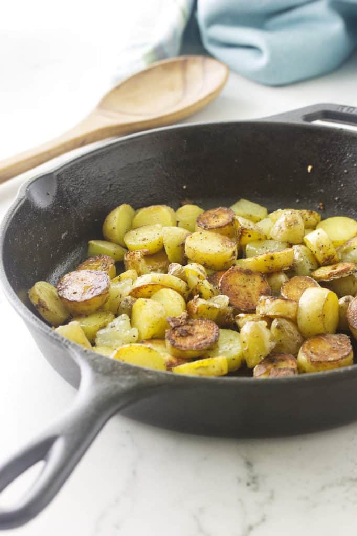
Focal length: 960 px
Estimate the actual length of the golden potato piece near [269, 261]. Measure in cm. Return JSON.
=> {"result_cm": 3.8}
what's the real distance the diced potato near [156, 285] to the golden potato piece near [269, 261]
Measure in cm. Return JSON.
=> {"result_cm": 7.5}
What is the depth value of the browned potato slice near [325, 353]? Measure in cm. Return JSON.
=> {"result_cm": 54.2}
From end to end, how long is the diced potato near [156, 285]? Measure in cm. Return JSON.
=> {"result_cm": 3.4}
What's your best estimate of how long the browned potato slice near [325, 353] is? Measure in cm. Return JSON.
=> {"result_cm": 3.1}
